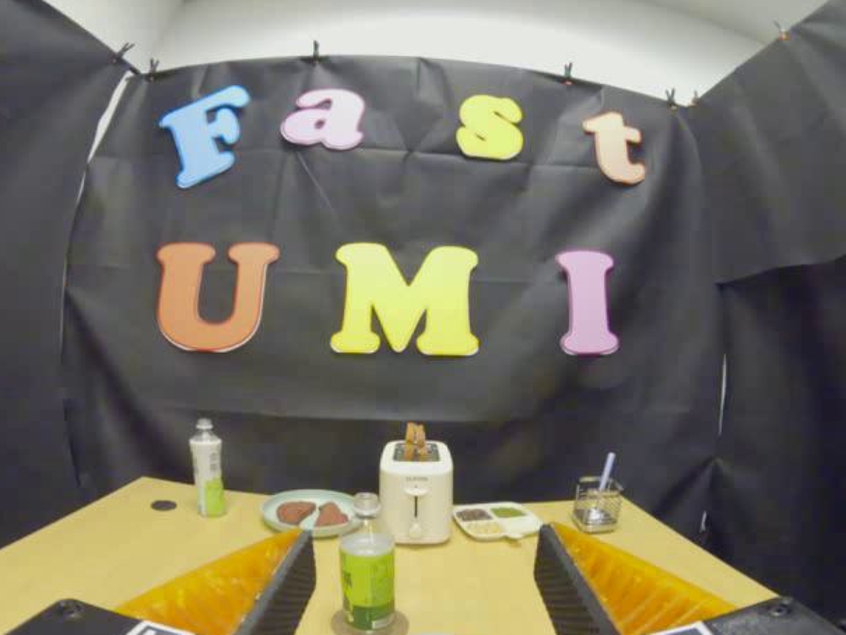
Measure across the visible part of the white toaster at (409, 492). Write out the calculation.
Real span ≈ 11.5 cm
Endpoints: (381, 492), (452, 492)
Span in pixels = 452 - 381 = 71 px
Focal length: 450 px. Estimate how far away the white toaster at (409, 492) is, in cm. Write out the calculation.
Distance = focal length × real span / span in pixels = 450 × 11.5 / 71 = 72.9 cm
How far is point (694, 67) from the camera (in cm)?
115.9
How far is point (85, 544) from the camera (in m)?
0.453
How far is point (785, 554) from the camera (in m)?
0.757
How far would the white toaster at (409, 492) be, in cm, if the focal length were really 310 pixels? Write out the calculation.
Distance = focal length × real span / span in pixels = 310 × 11.5 / 71 = 50.2 cm
